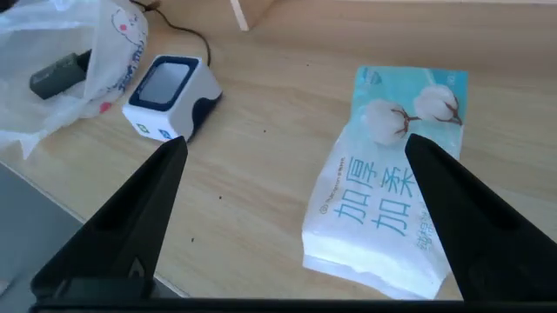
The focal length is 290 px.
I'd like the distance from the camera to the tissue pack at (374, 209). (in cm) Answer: Estimated at 22.0 cm.
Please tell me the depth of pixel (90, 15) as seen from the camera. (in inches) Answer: Depth: 19.5 in.
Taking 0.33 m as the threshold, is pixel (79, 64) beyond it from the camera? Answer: yep
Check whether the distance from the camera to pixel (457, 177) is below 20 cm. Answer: yep
